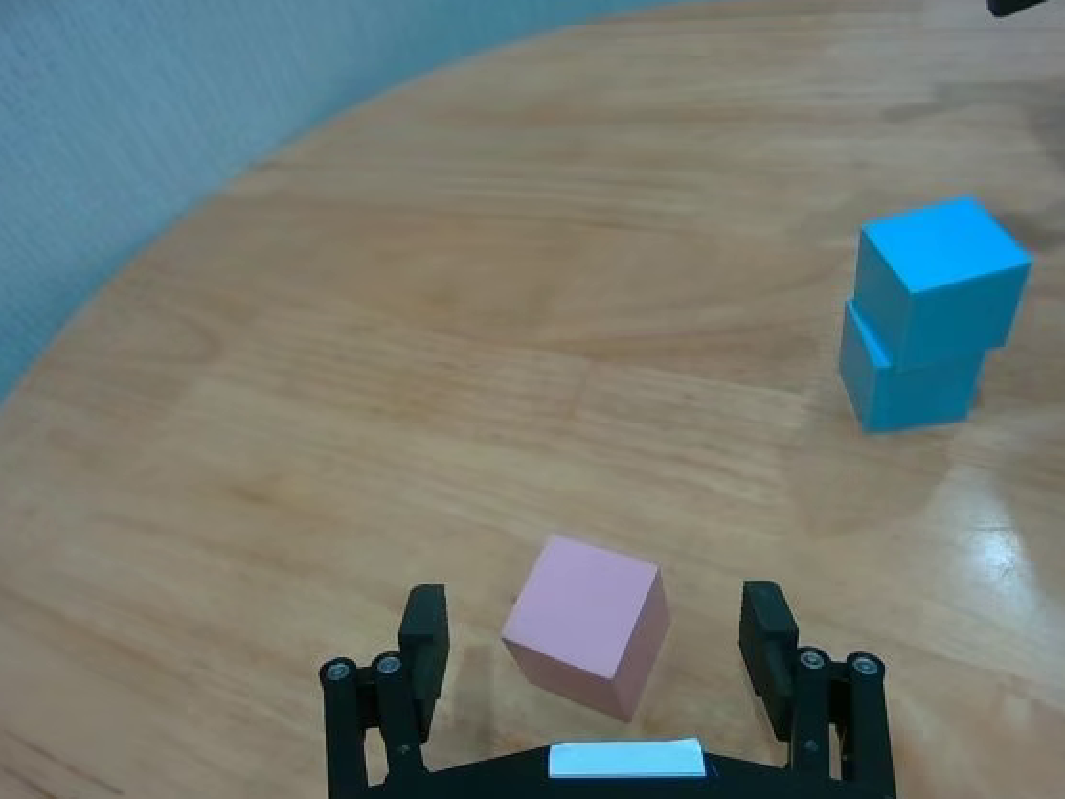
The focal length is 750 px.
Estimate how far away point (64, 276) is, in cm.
38.7
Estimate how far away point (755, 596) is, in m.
0.162
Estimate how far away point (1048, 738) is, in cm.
16.7
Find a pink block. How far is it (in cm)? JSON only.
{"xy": [587, 623], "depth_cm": 17.6}
